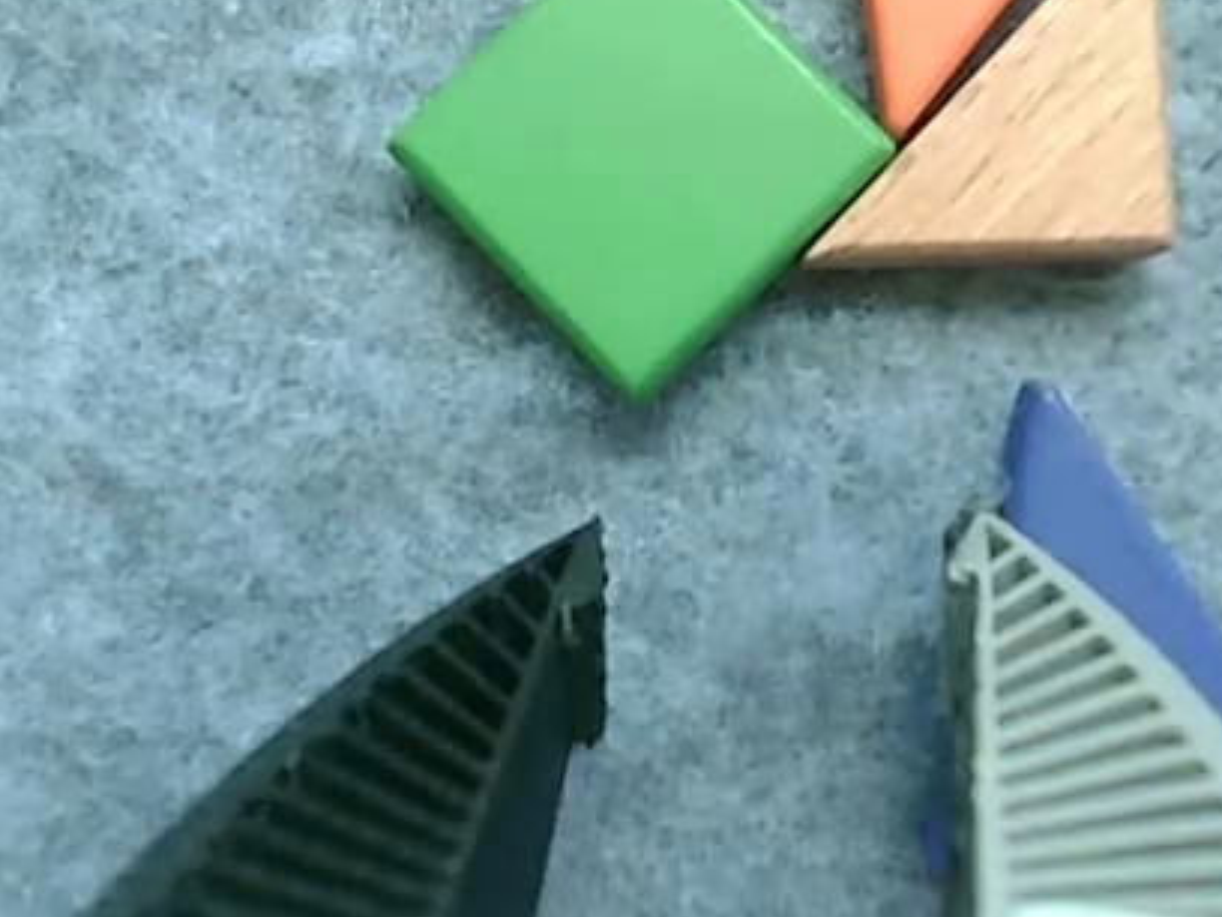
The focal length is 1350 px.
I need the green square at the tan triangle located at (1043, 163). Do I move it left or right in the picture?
right
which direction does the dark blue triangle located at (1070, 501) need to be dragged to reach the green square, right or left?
left
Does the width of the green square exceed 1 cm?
Yes
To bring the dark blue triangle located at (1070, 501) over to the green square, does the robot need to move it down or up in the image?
up
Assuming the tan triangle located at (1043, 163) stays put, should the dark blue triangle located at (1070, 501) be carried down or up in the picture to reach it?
up
